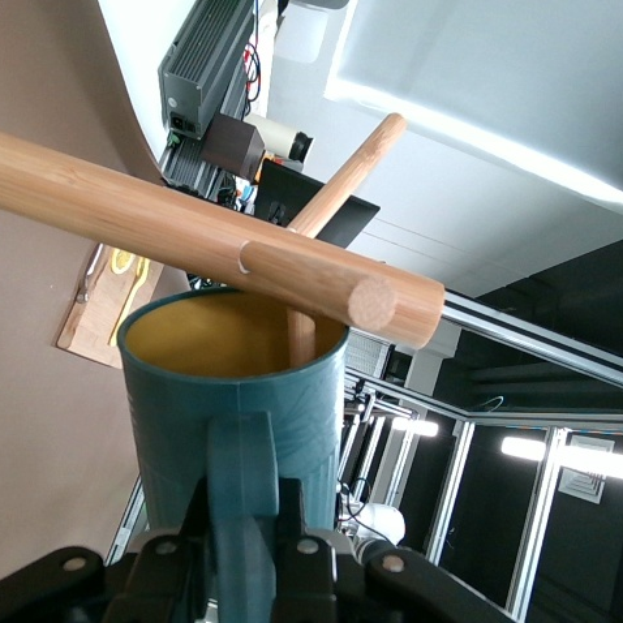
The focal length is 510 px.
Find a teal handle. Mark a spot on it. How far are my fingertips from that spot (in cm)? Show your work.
Where the fingertips would meet: pixel (248, 506), depth ≈ 16.4 cm
Teal handle: pixel (243, 480), depth ≈ 12.8 cm
Forward = object depth - fingertip depth = 12.8 - 16.4 = -3.6 cm
Right of the fingertips ≈ 0.1 cm
Down from the fingertips ≈ -2.0 cm
Total distance = sqrt(forward^2 + right^2 + down^2) = sqrt((-3.6)^2 + 0.1^2 + (-2.0)^2) = 4.1 cm
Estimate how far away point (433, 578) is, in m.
0.104
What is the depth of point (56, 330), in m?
0.626
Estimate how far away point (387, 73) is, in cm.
292.4
